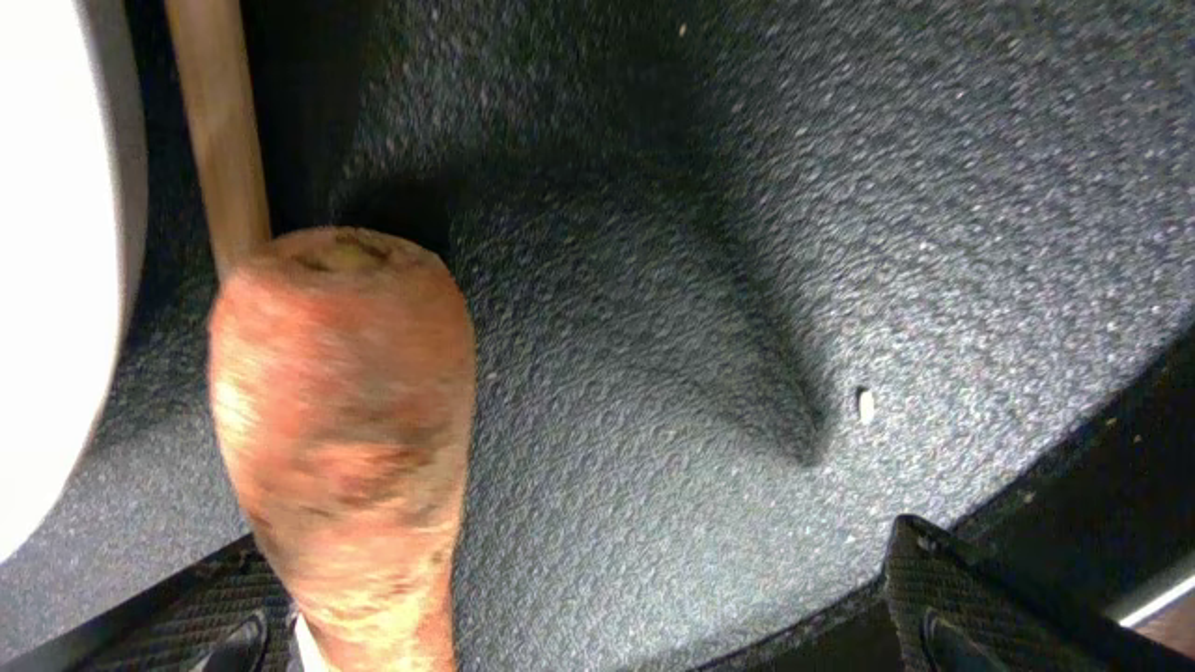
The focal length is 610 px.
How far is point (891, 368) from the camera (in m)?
0.101
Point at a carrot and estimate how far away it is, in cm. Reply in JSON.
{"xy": [342, 376], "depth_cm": 6.7}
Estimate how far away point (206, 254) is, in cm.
8.5
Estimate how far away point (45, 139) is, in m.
0.069
